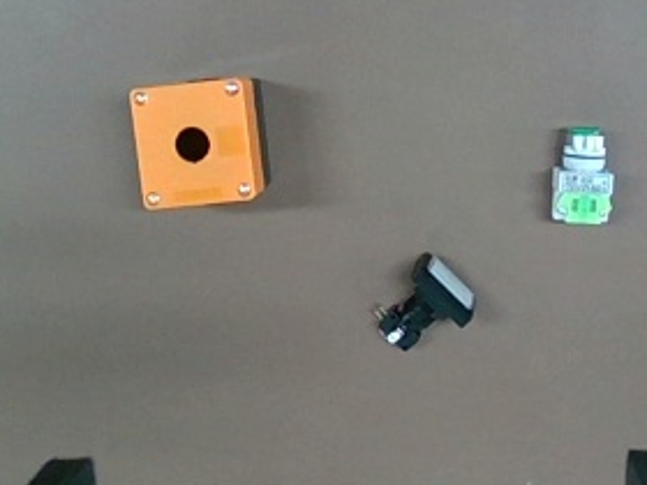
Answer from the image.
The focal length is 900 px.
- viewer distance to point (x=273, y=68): 61.0 centimetres
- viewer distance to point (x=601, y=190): 57.8 centimetres
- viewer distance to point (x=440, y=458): 65.3 centimetres
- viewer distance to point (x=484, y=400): 64.2 centimetres
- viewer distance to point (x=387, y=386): 64.7 centimetres
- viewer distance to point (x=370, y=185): 61.9 centimetres
